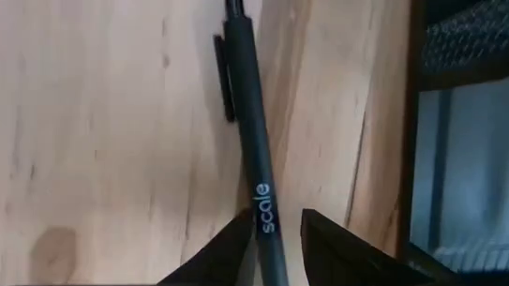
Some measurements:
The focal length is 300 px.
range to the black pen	9.9 centimetres
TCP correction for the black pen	left 1.6 centimetres; up 5.8 centimetres
